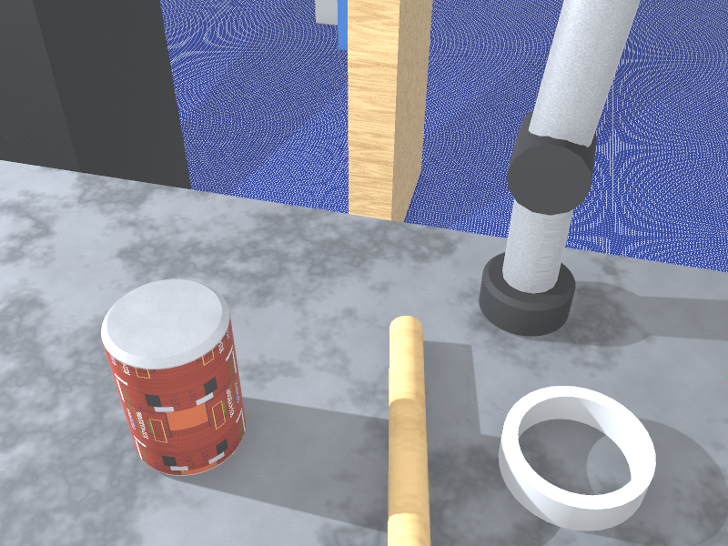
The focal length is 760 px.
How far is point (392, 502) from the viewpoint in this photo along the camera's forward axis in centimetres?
45.3

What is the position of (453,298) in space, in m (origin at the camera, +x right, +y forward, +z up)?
(0.073, 0.619, -0.021)

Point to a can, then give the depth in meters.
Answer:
(176, 375), 0.425 meters

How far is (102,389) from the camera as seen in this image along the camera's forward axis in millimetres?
543

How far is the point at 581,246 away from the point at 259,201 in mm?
1598

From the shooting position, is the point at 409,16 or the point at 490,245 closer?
the point at 490,245

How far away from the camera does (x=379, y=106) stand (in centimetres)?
178.4

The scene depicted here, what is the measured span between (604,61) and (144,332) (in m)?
0.312

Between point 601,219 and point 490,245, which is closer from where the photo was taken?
point 490,245

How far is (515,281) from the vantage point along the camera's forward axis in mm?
573

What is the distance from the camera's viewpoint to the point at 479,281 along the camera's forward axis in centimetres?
63.5

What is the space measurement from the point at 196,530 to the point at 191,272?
24.3cm

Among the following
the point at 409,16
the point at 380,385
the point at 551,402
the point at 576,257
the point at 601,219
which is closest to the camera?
the point at 551,402

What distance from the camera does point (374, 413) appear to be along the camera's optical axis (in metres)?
0.529

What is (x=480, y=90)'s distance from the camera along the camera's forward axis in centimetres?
284.9

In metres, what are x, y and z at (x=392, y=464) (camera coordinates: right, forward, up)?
(0.018, 0.473, -0.119)

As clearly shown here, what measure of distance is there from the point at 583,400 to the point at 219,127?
2.289 m

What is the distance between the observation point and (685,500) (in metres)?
0.479
